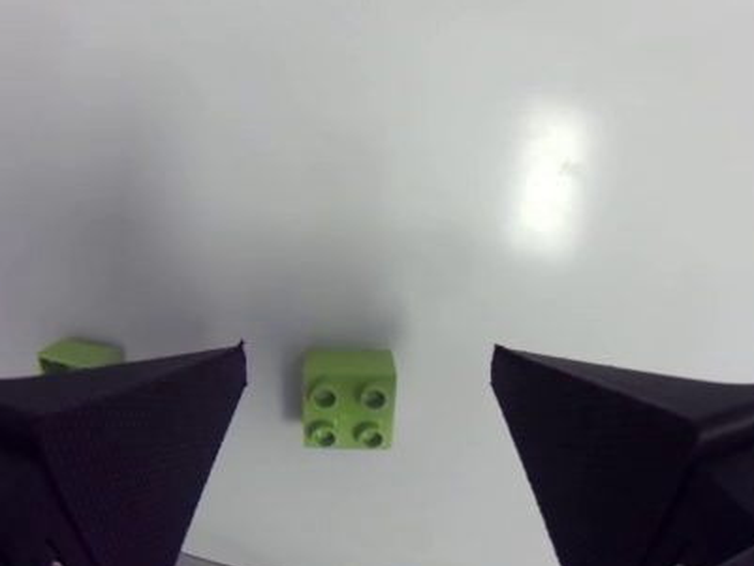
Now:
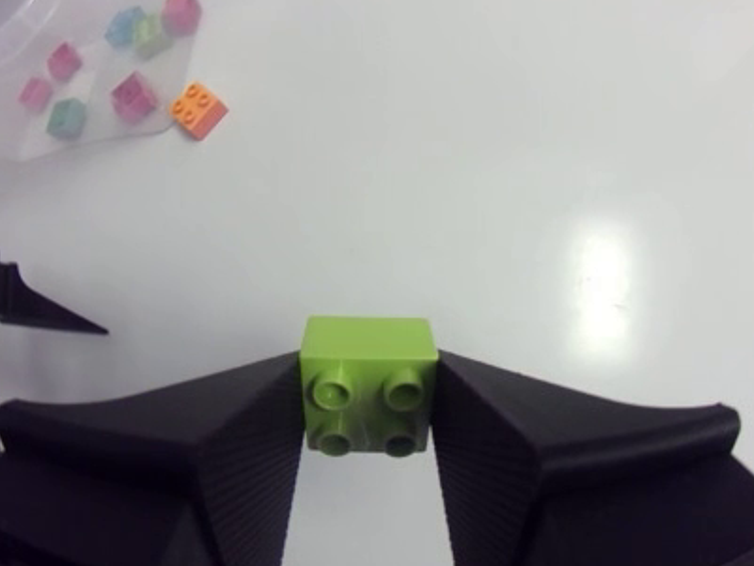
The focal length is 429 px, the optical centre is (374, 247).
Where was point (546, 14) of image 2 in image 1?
out of view
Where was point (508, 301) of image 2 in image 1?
[596, 131]
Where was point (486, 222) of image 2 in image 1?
[578, 11]
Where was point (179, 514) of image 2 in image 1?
on the gripper
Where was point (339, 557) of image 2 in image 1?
[279, 497]
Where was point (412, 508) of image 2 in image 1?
[402, 434]
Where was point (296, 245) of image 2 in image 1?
out of view
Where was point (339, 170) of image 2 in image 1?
out of view
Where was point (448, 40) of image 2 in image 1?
out of view
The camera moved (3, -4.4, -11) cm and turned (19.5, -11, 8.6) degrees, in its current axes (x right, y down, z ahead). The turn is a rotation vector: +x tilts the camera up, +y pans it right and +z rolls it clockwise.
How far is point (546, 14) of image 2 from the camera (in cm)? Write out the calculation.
Match in image 1: out of view, so can't triangulate
Depth by eye ≈ 27.9 cm
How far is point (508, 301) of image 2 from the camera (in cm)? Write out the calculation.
Match in image 1: (596, 131)
Lens distortion: too large to triangulate
Depth by eye ≈ 24.7 cm
